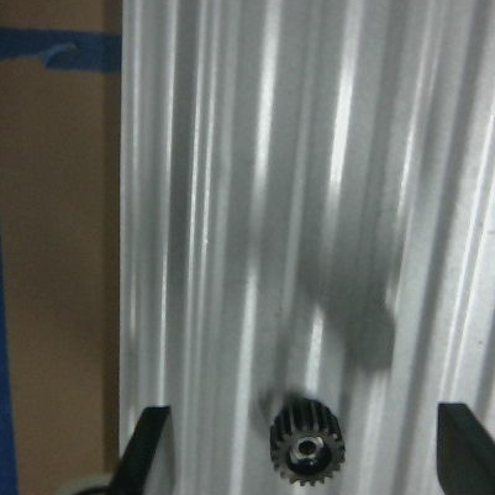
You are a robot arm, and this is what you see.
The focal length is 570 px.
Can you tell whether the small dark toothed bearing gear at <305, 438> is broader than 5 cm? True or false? False.
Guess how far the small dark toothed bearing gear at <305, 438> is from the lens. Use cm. 17.0 cm from the camera.
